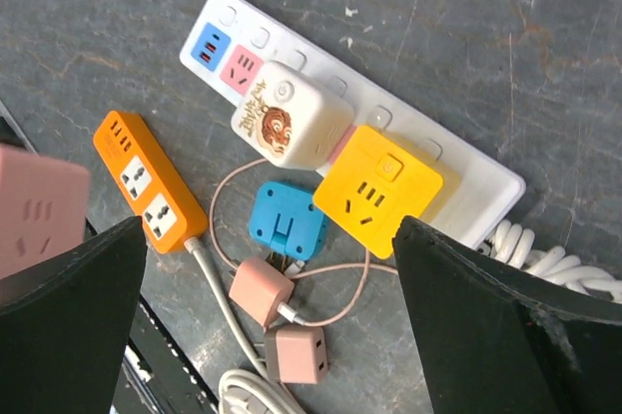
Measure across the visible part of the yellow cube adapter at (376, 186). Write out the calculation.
Physical span ≈ 6.1 cm
Endpoints: (336, 159), (425, 220)
Apparent span = sqrt((425 - 336)^2 + (220 - 159)^2) = 108 px
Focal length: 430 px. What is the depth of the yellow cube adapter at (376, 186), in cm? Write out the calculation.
Distance = focal length * physical span / apparent span = 430 * 6.1 / 108 = 24.3 cm
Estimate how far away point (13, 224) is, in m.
0.157
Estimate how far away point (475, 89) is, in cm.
30.4
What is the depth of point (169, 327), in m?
0.442
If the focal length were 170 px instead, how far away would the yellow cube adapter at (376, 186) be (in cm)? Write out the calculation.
Distance = focal length * physical span / apparent span = 170 * 6.1 / 108 = 9.6 cm
